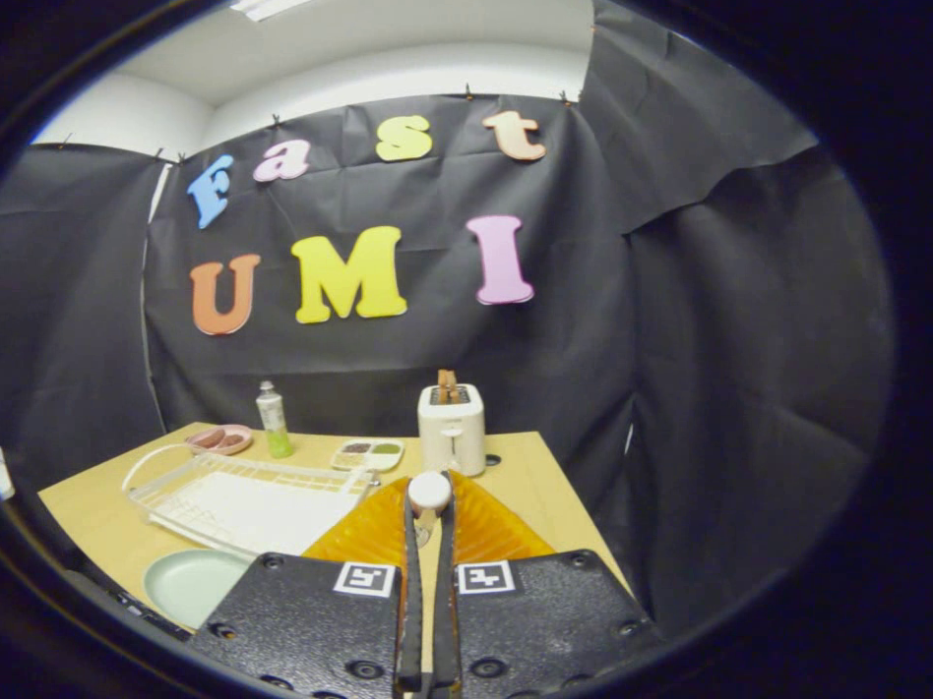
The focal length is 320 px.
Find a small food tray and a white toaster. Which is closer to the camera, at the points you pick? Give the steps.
Small food tray: at (366, 454), depth ~ 70.1 cm
White toaster: at (449, 422), depth ~ 56.6 cm
Comparison: 56.6 < 70.1
Answer: white toaster
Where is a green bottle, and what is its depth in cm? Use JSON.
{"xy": [270, 400], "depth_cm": 67.7}
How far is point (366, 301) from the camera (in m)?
0.911
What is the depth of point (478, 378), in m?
0.930
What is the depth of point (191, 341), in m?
0.909
